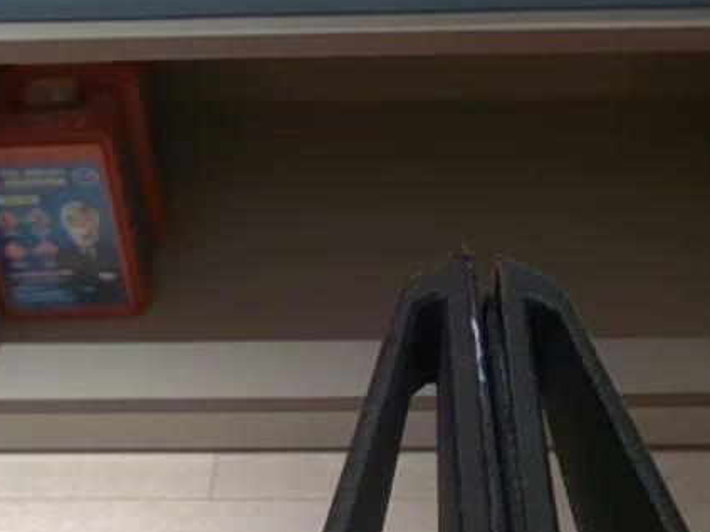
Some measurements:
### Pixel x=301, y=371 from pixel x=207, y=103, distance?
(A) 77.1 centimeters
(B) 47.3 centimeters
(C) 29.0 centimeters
B

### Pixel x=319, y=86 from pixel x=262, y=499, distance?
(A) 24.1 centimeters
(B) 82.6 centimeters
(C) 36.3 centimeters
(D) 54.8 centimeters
D

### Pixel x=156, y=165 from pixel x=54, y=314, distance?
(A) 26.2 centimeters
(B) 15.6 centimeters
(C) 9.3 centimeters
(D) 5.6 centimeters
A

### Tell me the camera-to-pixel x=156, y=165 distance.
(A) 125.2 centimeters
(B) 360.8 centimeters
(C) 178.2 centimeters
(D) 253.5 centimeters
A

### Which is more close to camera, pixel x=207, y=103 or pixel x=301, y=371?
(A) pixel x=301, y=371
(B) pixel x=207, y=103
A

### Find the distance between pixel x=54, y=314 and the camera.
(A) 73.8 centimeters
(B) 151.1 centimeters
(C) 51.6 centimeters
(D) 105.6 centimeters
D

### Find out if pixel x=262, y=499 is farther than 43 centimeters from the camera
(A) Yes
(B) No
A

